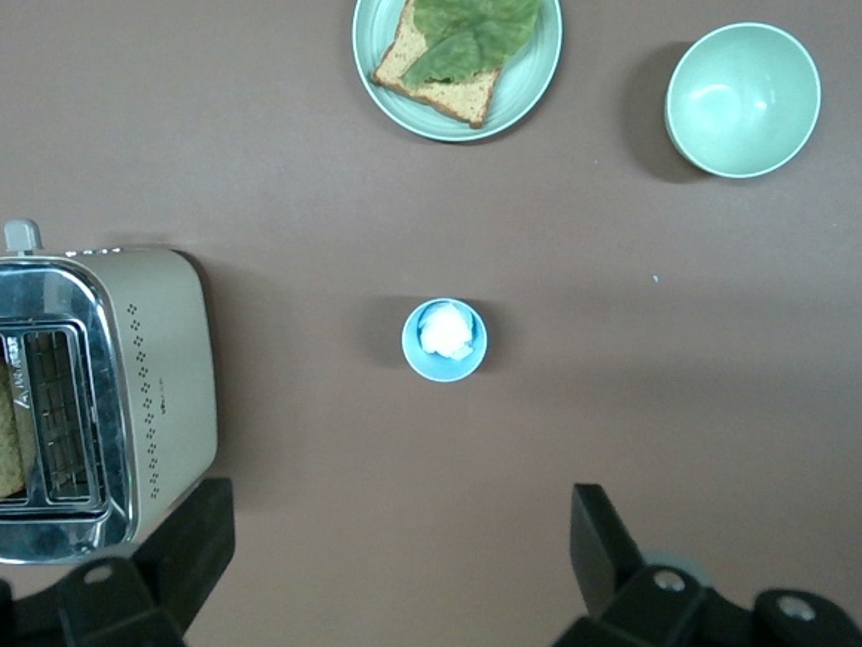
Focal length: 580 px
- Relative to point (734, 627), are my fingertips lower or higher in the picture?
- higher
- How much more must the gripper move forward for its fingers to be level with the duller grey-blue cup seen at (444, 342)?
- 40.3 centimetres
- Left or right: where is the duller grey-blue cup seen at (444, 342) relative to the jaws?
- right
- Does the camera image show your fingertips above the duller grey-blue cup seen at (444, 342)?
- no
